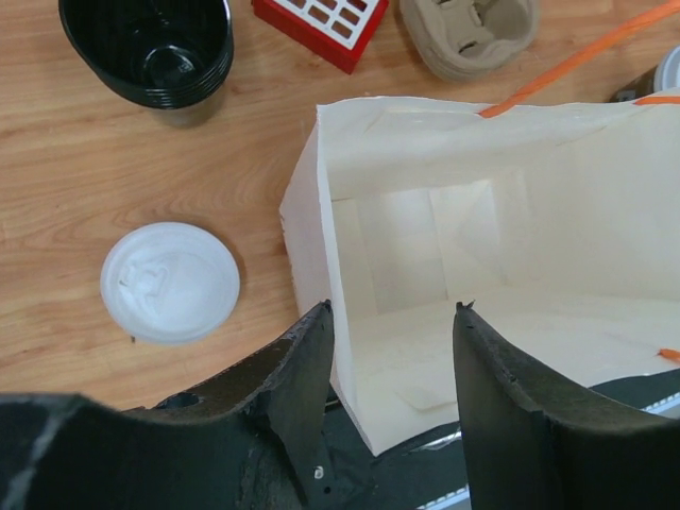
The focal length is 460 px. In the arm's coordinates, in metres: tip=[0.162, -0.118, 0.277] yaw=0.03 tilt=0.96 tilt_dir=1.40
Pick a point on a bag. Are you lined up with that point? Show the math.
Bag: at (602, 218)
Spot straight below the gripper: (308, 291)
Offset right in the picture ≈ 0.178 m
Offset up in the picture ≈ 0.054 m
Picture right, in the arm's axes = (cos(yaw), sin(yaw)) = (cos(0.03), sin(0.03)) = (1.000, 0.030)
Picture up, in the arm's axes = (-sin(yaw), cos(yaw)) = (-0.030, 1.000)
Move = offset right × picture right + offset up × picture up = 0.178 × (1.000, 0.030) + 0.054 × (-0.030, 1.000) = (0.176, 0.059) m
New position = tip + move = (0.162, -0.118) + (0.176, 0.059) = (0.338, -0.059) m
Length of the move = √(0.176² + 0.059²) = 0.186 m
Lined up (within 0.02 m)? 0.186 ≥ 0.02, so no
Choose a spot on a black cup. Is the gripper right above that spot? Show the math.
Black cup: at (152, 45)
Spot straight below the gripper: (308, 291)
Offset right in the picture ≈ -0.123 m
Offset up in the picture ≈ 0.182 m
Picture right, in the arm's axes = (cos(yaw), sin(yaw)) = (cos(0.03), sin(0.03)) = (1.000, 0.030)
Picture up, in the arm's axes = (-sin(yaw), cos(yaw)) = (-0.030, 1.000)
Move = offset right × picture right + offset up × picture up = -0.123 × (1.000, 0.030) + 0.182 × (-0.030, 1.000) = (-0.128, 0.178) m
New position = tip + move = (0.162, -0.118) + (-0.128, 0.178) = (0.034, 0.060) m
Length of the move = √((-0.128)² + 0.178²) = 0.219 m
Lined up (within 0.02 m)? 0.219 ≥ 0.02, so no
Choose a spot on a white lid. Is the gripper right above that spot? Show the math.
White lid: at (168, 271)
Spot straight below the gripper: (308, 291)
Offset right in the picture ≈ -0.108 m
Offset up in the picture ≈ 0.015 m
Picture right, in the arm's axes = (cos(yaw), sin(yaw)) = (cos(0.03), sin(0.03)) = (1.000, 0.030)
Picture up, in the arm's axes = (-sin(yaw), cos(yaw)) = (-0.030, 1.000)
Move = offset right × picture right + offset up × picture up = -0.108 × (1.000, 0.030) + 0.015 × (-0.030, 1.000) = (-0.108, 0.012) m
New position = tip + move = (0.162, -0.118) + (-0.108, 0.012) = (0.054, -0.106) m
Length of the move = √((-0.108)² + 0.012²) = 0.109 m
Lined up (within 0.02 m)? 0.109 ≥ 0.02, so no
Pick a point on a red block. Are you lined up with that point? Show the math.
Red block: at (330, 26)
Spot straight below the gripper: (308, 291)
Offset right in the picture ≈ 0.010 m
Offset up in the picture ≈ 0.222 m
Picture right, in the arm's axes = (cos(yaw), sin(yaw)) = (cos(0.03), sin(0.03)) = (1.000, 0.030)
Picture up, in the arm's axes = (-sin(yaw), cos(yaw)) = (-0.030, 1.000)
Move = offset right × picture right + offset up × picture up = 0.010 × (1.000, 0.030) + 0.222 × (-0.030, 1.000) = (0.003, 0.222) m
New position = tip + move = (0.162, -0.118) + (0.003, 0.222) = (0.165, 0.104) m
Length of the move = √(0.003² + 0.222²) = 0.222 m
Lined up (within 0.02 m)? 0.222 ≥ 0.02, so no
